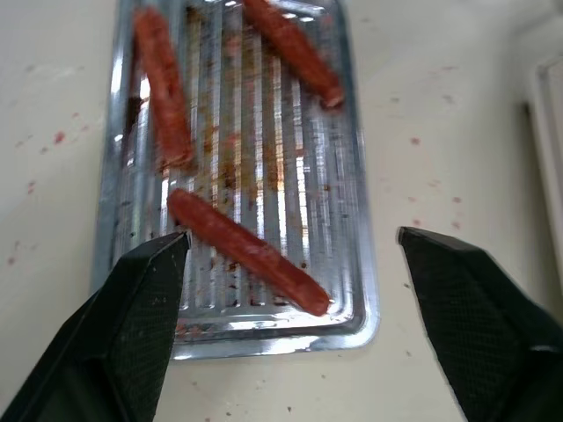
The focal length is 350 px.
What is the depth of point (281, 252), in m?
0.182
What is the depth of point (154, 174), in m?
0.174
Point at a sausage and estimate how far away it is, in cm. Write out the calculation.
Position in the image: (215, 229)
Edges: (169, 196), (327, 306)
Span in the image = √((327 - 169)² + (306 - 196)²) = 193 px
Physical span ≈ 9.5 cm
Depth = focal length · physical span / span in the image = 350 · 9.5 / 193 = 17.2 cm
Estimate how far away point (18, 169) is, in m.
0.164
